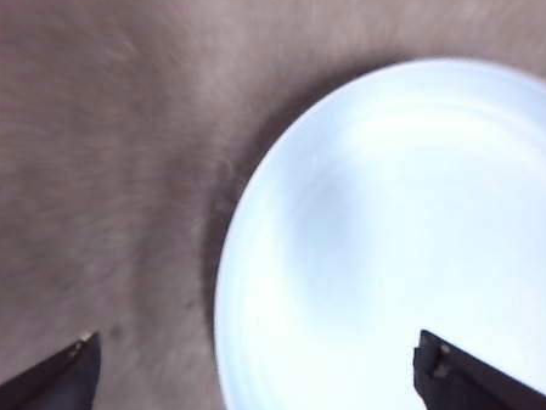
Could you estimate how far the plate @ 432,288 is from the camera?
A) 8.7 cm
B) 14.3 cm
C) 5.3 cm
D) 23.3 cm
D
What is the depth value of the point at 302,359?
A) 45.4 cm
B) 21.5 cm
B
Work out how far the point at 180,50 is from the camera's viewpoint.
A) 46.6 cm
B) 23.2 cm
B
distance from camera to the point at 434,382?
A) 12.1 cm
B) 8.5 cm
C) 6.0 cm
D) 17.0 cm
A
From this vantage point, how far off is the point at 311,291?
A) 5.2 cm
B) 10.7 cm
C) 45.8 cm
D) 22.2 cm
D
Camera distance of the point at 493,178?
A) 24.8 cm
B) 15.9 cm
C) 6.6 cm
D) 10.2 cm
A
distance the plate @ 432,288 and the point at 493,178
A) 1.2 cm
B) 12.6 cm
C) 5.7 cm
D) 2.6 cm
C
Along the viewing direction, how far away is the point at 380,175?
A) 23.6 cm
B) 33.6 cm
C) 47.8 cm
A
